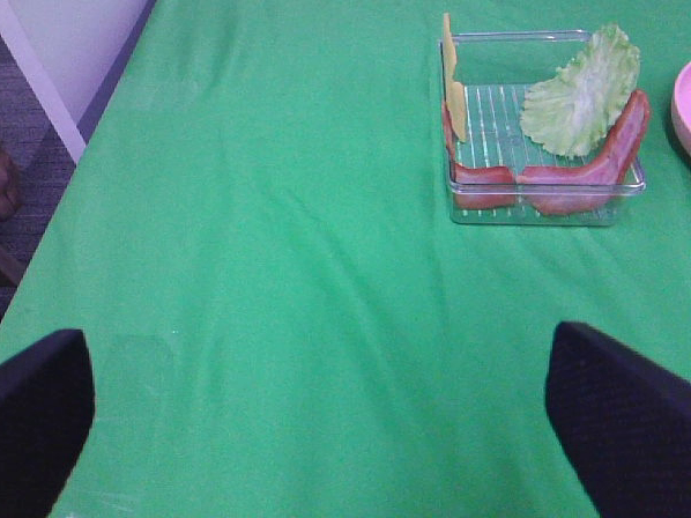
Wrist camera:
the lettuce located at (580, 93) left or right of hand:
right
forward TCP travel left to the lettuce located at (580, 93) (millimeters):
378
